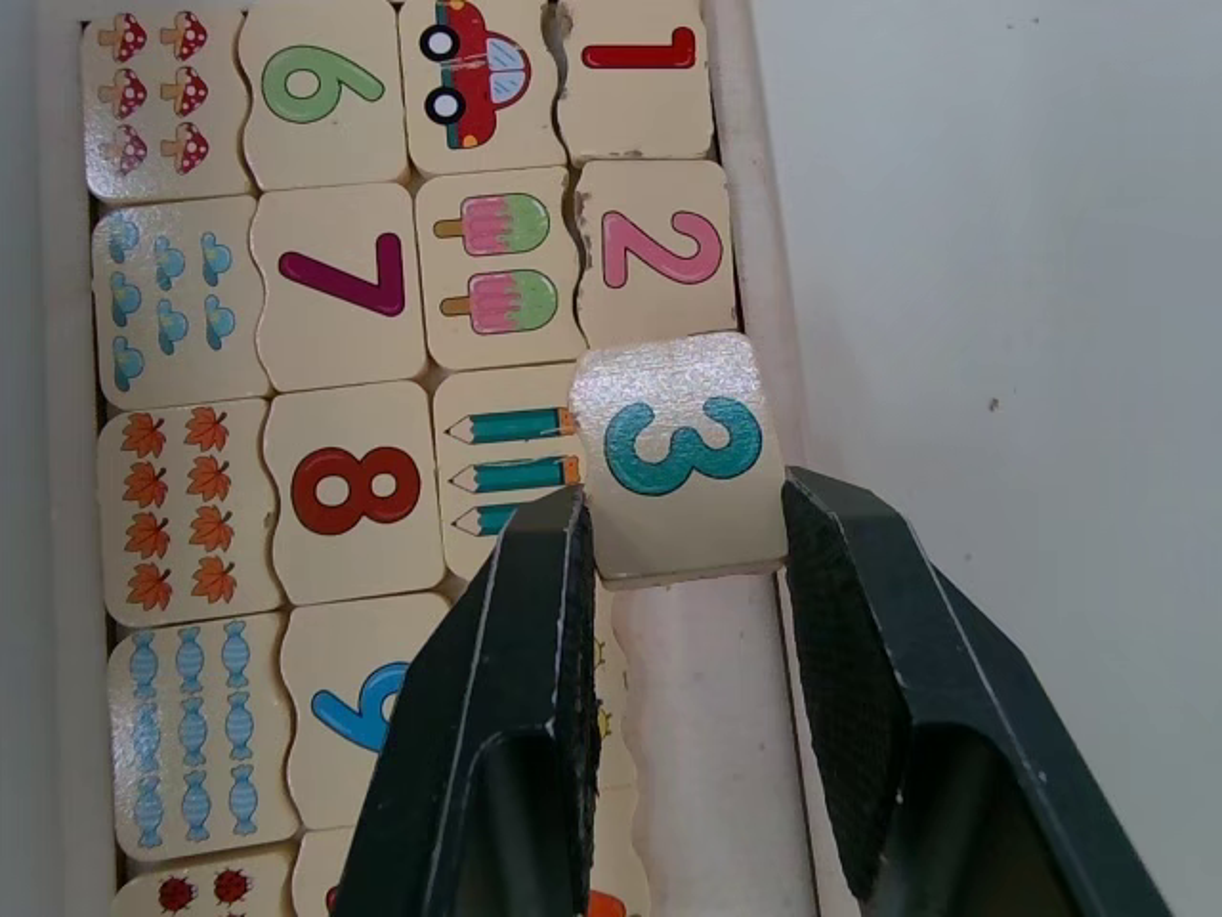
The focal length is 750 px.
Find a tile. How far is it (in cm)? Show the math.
Position in the image: (340, 323)
Edge pixels: (328, 187), (345, 385)
Apparent size = √((345 - 328)² + (385 - 187)²) = 199 px
Physical size ≈ 3.5 cm
Depth = focal length · physical size / apparent size = 750 · 3.5 / 199 = 13.2 cm
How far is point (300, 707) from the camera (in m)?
0.122
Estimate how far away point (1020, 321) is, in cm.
13.6
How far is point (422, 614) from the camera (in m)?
0.124
